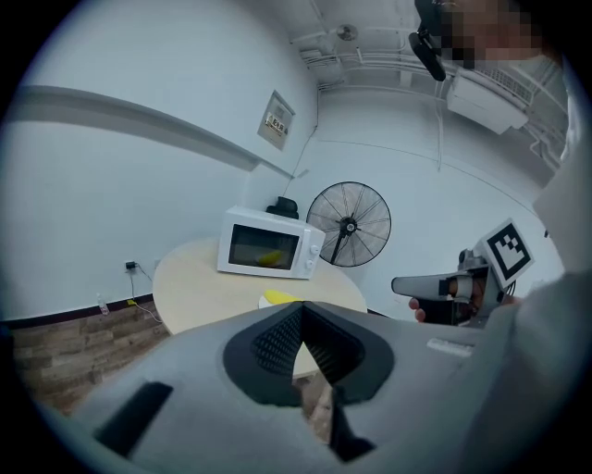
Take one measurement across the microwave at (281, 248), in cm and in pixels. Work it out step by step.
Physical size ≈ 42.8 cm
Edges: (220, 237), (319, 255)
Size in the image = sqrt((319 - 220)^2 + (255 - 237)^2) = 101 px
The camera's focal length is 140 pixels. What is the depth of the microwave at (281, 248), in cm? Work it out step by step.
Depth = focal length * physical size / size in the image = 140 * 42.8 / 101 = 59.3 cm
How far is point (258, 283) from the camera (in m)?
0.541
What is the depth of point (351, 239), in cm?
127.4
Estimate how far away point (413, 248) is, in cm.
135.3
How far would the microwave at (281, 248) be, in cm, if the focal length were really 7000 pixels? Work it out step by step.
Depth = focal length * physical size / size in the image = 7000 * 42.8 / 101 = 2966.3 cm
